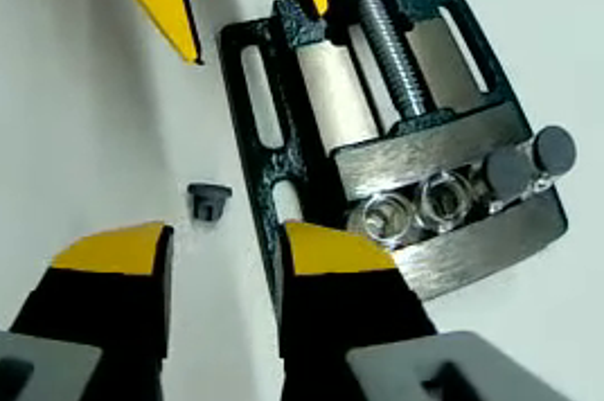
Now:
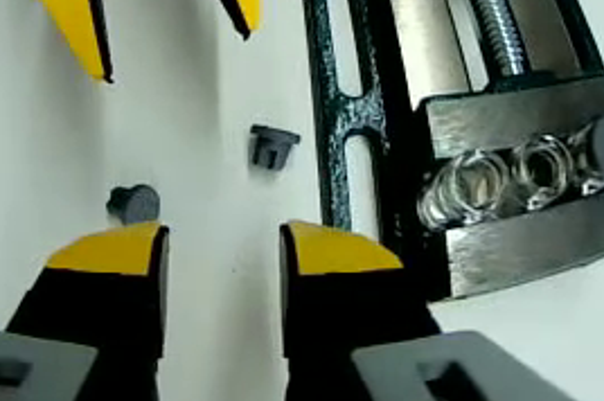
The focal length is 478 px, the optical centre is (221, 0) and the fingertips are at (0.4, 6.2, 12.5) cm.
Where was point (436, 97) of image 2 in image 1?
[343, 147]
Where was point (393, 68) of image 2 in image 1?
[306, 121]
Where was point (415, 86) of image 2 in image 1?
[327, 137]
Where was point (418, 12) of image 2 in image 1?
[323, 67]
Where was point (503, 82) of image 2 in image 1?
[406, 123]
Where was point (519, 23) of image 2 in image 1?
[420, 64]
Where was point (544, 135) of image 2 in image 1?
[442, 171]
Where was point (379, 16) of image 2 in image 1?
[290, 74]
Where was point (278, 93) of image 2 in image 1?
[208, 150]
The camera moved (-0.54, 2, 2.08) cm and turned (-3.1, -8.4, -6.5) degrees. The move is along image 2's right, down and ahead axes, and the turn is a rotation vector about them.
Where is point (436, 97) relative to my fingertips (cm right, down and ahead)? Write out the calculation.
In image 1: (343, 147)
Lens distortion: large, but it has little effect on this depth
Corrected for the turn = (343, 147) rotated by (3.1, 8.4, 6.5) degrees = (401, 143)
Parallax in y = 143 − 97 = 46 px
Pixels from centre = 143 − 0 = 143 px
Depth = (focal length × move down − pixels from centre × move ahead) / parallax = (478 × 2 − 143 × 2.08) / 46 = (956 − 297.44) / 46 = 658.56 / 46 = 14.3 cm
Right of the camera ≈ 7.0 cm
Down from the camera ≈ 3.2 cm
From the fingertips = (right, down, depth) − fingertips = (7.0, 3.2, 14.3) − (0.4, 6.2, 12.5) = (6.6, -3.0, 1.8) cm
Is that point where the fingertips would close? no
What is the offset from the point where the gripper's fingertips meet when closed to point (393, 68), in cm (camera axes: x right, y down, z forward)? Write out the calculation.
In image 1: (306, 121)
Lens distortion: small
Corrected for the turn = (306, 121) rotated by (3.1, 8.4, 6.5) degrees = (366, 111)
Parallax in y = 111 − 68 = 43 px
Pixels from centre = 111 − 0 = 111 px
Depth = (focal length × move down − pixels from centre × move ahead) / parallax = (478 × 2 − 111 × 2.08) / 43 = (956 − 230.88) / 43 = 725.12 / 43 = 16.9 cm
Right of the camera ≈ 6.4 cm
Down from the camera ≈ 2.6 cm
From the fingertips = (right, down, depth) − fingertips = (6.4, 2.6, 16.9) − (0.4, 6.2, 12.5) = (6.0, -3.6, 4.4) cm
Is that point where the fingertips would close? no
